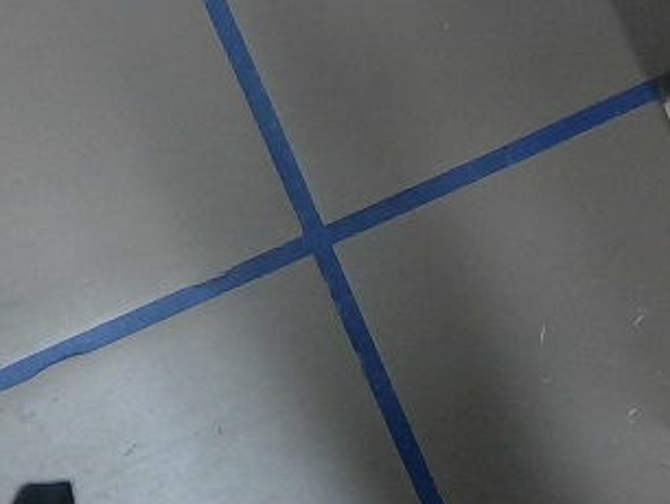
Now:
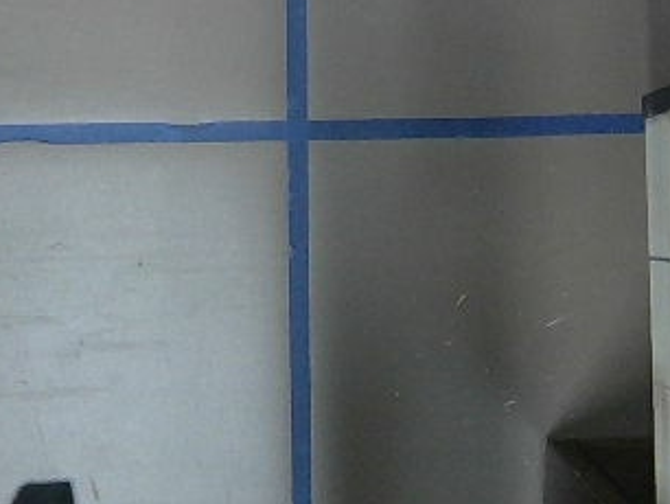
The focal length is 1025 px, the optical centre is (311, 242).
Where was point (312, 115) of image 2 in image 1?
[326, 218]
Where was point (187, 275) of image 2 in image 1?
[270, 422]
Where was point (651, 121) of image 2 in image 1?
out of view
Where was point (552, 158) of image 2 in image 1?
[572, 163]
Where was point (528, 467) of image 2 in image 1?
out of view
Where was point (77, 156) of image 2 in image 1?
[118, 354]
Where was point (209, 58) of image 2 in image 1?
[205, 207]
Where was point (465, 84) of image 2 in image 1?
[459, 128]
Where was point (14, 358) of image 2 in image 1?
out of view
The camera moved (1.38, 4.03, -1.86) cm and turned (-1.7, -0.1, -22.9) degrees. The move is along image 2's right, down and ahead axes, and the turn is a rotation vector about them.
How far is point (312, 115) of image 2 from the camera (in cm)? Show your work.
Same point in image 1: (326, 218)
Lens distortion: small
Corrected for the turn = (326, 218) rotated by (1.7, 0.1, 22.9) degrees = (342, 196)
Parallax in y = 196 − 115 = 81 px
Pixels from centre = 196 − 242 = -46 px
Depth = (focal length × move down − pixels from centre × move ahead) / parallax = (1025 × 4.03 − (-46) × (-1.86)) / 81 = (4130.75 − 85.56) / 81 = 4045.19 / 81 = 49.9 cm
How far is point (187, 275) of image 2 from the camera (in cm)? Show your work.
Same point in image 1: (270, 422)
Lens distortion: small
Corrected for the turn = (270, 422) rotated by (1.7, 0.1, 22.9) degrees = (211, 362)
Parallax in y = 362 − 275 = 87 px
Pixels from centre = 362 − 242 = 120 px
Depth = (focal length × move down − pixels from centre × move ahead) / parallax = (1025 × 4.03 − 120 × (-1.86)) / 87 = (4130.75 − (-223.2)) / 87 = 4353.95 / 87 = 50.0 cm
